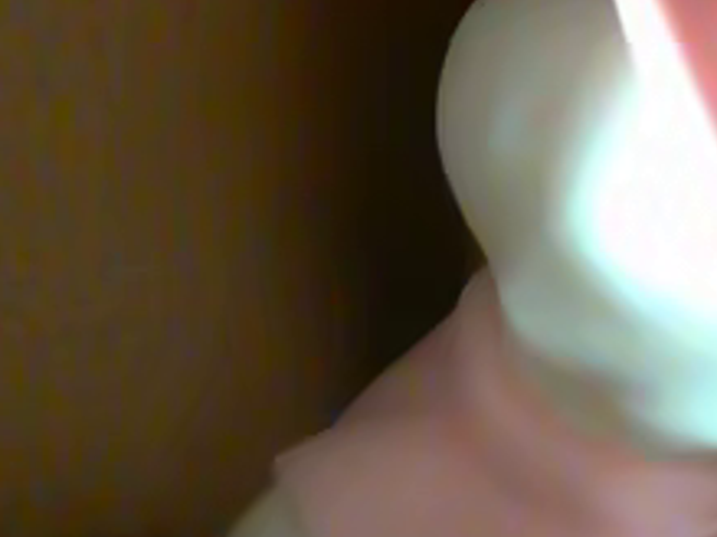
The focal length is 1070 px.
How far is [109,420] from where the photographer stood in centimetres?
9.0

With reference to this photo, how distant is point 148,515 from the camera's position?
97 mm

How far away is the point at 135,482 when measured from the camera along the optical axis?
94 mm

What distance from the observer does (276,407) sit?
11.0cm

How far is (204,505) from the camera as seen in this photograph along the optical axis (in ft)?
0.339
